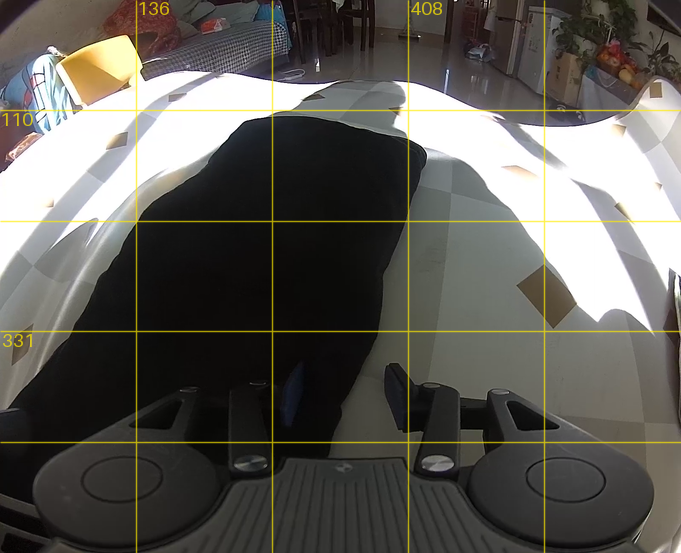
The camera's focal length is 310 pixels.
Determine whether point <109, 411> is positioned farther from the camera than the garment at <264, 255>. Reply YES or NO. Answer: NO
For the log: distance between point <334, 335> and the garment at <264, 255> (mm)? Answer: Just about 73 millimeters.
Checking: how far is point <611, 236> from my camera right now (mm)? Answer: The depth is 251 millimeters.
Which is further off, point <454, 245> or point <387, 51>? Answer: That would be point <387, 51>.
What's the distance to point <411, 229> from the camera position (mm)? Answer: 245 millimeters from the camera.
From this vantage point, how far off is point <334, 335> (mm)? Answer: It's roughly 167 millimeters from the lens.
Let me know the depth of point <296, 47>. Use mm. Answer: I'd estimate 1667 millimeters.
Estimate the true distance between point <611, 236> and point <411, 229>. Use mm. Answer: It's about 243 millimeters.
